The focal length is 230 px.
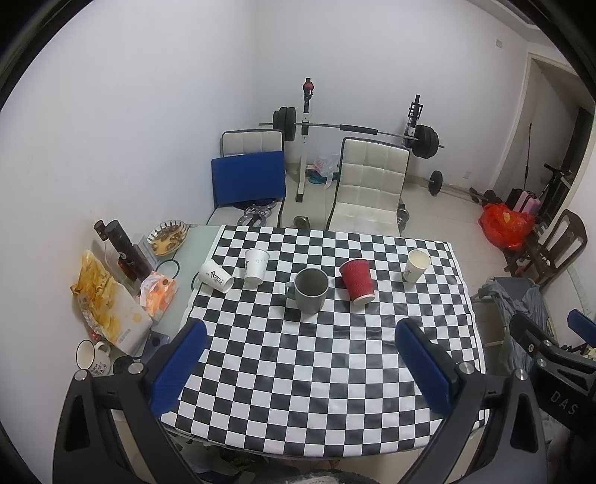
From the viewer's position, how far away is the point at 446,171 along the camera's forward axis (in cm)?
219.6

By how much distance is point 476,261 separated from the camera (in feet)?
5.307

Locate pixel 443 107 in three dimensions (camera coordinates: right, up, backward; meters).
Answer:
(1.450, 1.475, -1.622)

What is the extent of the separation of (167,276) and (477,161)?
3130mm

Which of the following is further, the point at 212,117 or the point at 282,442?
the point at 212,117

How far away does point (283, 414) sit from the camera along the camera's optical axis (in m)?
0.410

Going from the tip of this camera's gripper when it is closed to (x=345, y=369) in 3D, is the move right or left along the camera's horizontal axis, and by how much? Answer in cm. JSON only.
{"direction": "right", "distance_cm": 10.8}

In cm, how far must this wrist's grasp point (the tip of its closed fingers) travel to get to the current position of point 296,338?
44.3

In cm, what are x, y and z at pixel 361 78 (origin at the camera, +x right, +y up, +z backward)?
(55.7, 158.4, -157.8)

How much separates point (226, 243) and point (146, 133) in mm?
510

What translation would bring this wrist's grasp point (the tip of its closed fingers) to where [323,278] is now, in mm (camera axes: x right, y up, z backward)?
(57, -28, -420)

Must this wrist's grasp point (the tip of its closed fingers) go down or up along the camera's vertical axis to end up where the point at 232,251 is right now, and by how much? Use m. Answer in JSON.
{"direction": "up", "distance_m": 0.038}

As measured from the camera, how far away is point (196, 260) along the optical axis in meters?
0.697

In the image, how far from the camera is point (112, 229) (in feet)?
1.430

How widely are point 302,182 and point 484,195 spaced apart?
2.316 metres

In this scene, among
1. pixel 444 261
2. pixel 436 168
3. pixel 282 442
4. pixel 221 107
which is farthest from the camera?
pixel 436 168

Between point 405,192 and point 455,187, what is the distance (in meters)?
0.836

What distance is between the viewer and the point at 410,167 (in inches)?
88.77

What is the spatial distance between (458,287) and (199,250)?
881 mm

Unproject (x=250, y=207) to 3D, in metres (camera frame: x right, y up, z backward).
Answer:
(-0.291, 0.270, -1.325)

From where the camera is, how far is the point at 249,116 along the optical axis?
165.5cm

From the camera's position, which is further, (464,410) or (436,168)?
(436,168)

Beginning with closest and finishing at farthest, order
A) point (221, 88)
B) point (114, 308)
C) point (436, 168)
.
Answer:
point (114, 308), point (221, 88), point (436, 168)

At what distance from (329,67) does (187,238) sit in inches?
74.50

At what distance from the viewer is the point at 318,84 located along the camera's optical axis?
1.663m

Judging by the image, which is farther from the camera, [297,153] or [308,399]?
[297,153]

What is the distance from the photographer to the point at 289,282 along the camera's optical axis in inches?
25.38
